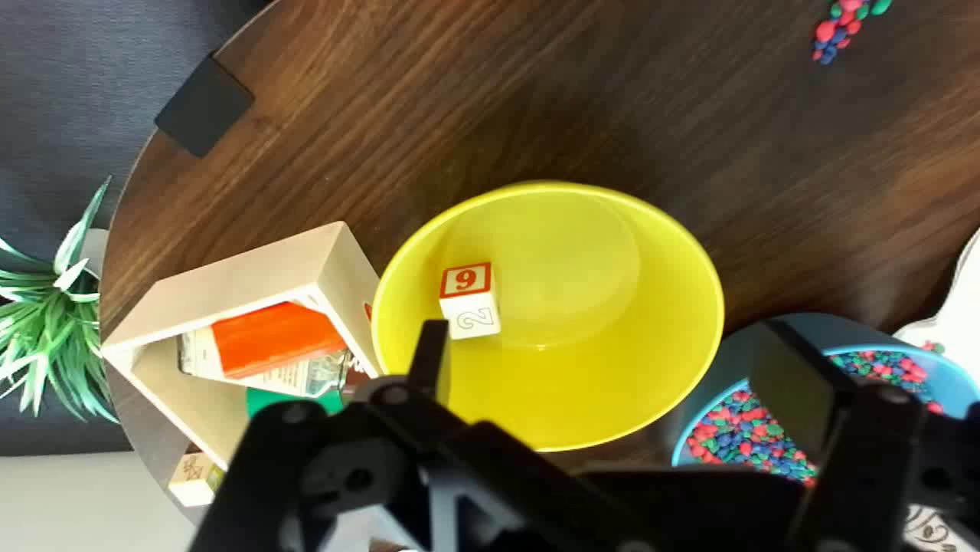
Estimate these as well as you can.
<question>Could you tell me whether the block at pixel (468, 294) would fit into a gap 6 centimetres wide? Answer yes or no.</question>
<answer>Yes.</answer>
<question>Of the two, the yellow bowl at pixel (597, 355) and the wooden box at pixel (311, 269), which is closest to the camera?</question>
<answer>Between the wooden box at pixel (311, 269) and the yellow bowl at pixel (597, 355), the nearer to the camera turns out to be the wooden box.</answer>
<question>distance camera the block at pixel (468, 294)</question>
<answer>Looking through the camera, the block at pixel (468, 294) is about 30.7 centimetres away.</answer>
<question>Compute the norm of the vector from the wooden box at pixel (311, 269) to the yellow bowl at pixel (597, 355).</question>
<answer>The yellow bowl at pixel (597, 355) lies at a distance from the wooden box at pixel (311, 269) of about 18.2 centimetres.</answer>
